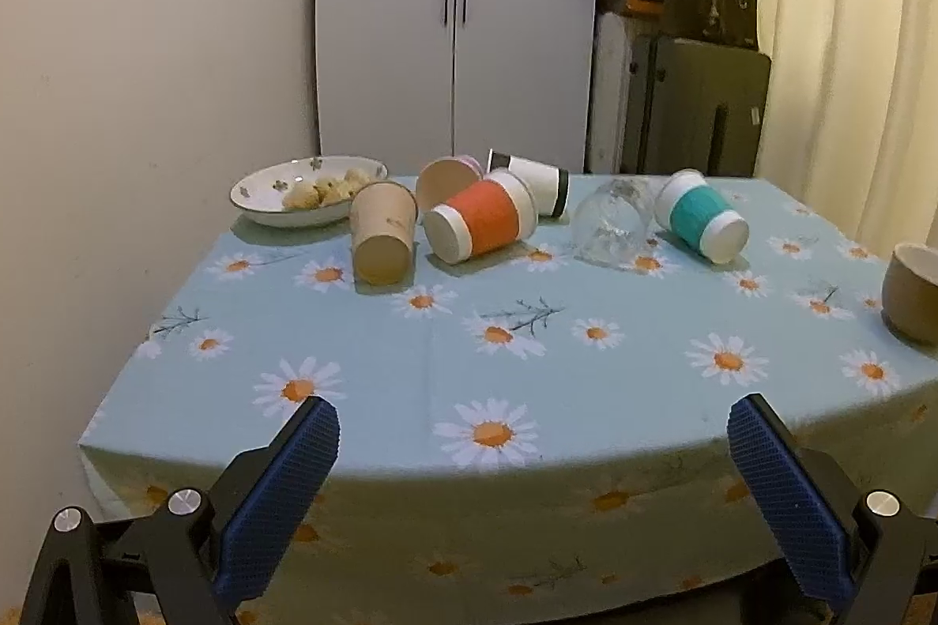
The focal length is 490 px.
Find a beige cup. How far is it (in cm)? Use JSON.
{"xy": [382, 212], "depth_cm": 41.1}
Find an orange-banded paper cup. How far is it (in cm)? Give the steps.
Position in the image: (487, 216)
Edges: (425, 235), (531, 196)
Size in pixels = sqrt((531 - 425)^2 + (235 - 196)^2) = 113 px
Physical size: about 10.7 cm
Distance = focal length * physical size / size in pixels = 490 * 10.7 / 113 = 46.4 cm
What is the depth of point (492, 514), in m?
0.26
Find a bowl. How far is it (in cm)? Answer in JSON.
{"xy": [259, 195], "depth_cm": 55.4}
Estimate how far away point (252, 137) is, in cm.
110.0
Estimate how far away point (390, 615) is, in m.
0.30
